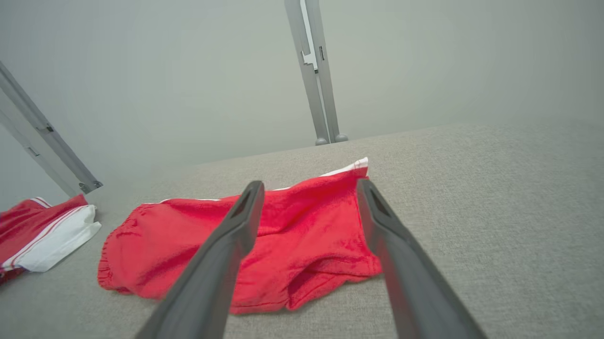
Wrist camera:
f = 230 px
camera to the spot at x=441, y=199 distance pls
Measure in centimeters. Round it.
The camera is 26 centimetres from the spot at x=441, y=199.
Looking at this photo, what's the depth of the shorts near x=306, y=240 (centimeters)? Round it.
22 centimetres or so.
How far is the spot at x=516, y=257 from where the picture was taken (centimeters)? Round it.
Around 19 centimetres.
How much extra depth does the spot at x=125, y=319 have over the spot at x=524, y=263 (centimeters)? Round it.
Just about 4 centimetres.
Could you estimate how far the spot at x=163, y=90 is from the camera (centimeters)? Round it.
Approximately 73 centimetres.
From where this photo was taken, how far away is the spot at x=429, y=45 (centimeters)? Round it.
Around 59 centimetres.
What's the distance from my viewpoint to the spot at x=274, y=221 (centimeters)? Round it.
Roughly 26 centimetres.
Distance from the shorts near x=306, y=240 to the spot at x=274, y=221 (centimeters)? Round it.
Roughly 5 centimetres.
